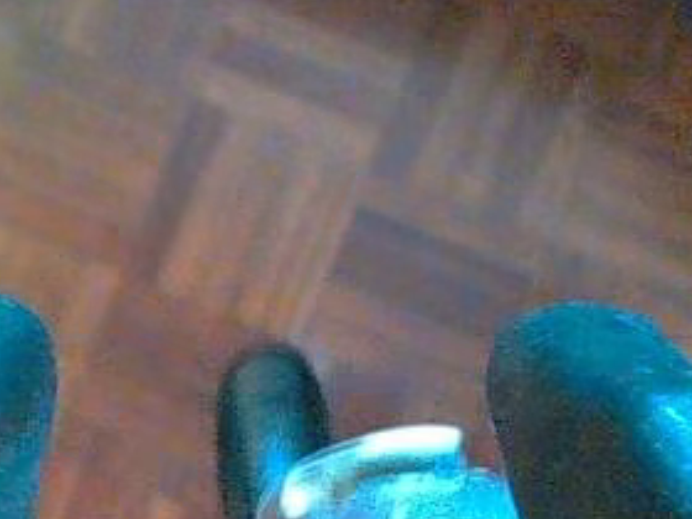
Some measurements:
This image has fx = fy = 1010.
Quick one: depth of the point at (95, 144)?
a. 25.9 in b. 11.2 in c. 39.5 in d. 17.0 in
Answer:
a
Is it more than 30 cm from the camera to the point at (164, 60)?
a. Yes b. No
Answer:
a
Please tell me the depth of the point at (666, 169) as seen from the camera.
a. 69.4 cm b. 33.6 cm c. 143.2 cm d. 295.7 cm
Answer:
a
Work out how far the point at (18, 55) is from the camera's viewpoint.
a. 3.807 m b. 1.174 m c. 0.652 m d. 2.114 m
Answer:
c
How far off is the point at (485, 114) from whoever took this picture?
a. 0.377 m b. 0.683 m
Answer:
b
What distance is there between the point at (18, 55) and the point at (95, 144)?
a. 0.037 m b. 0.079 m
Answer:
b
